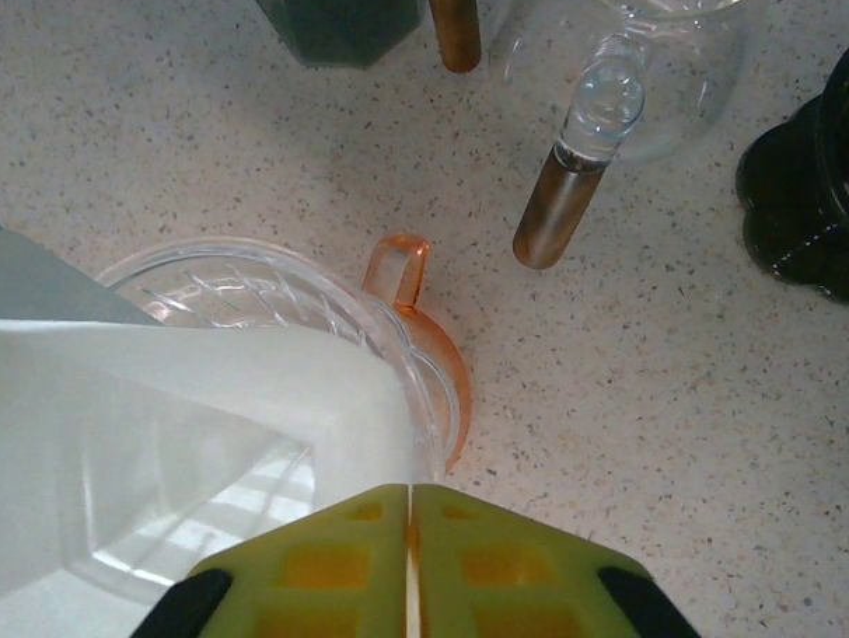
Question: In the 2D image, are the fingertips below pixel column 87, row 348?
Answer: Yes.

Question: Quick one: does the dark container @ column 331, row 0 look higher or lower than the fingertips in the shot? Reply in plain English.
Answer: The dark container @ column 331, row 0 is higher in the shot.

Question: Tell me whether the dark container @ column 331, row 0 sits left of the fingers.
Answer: yes

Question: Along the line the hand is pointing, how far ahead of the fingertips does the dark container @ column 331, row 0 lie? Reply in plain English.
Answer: Roughly 0.207 m ahead of the tips.

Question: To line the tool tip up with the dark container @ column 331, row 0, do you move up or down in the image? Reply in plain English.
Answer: Shift up, then it points at the dark container @ column 331, row 0.

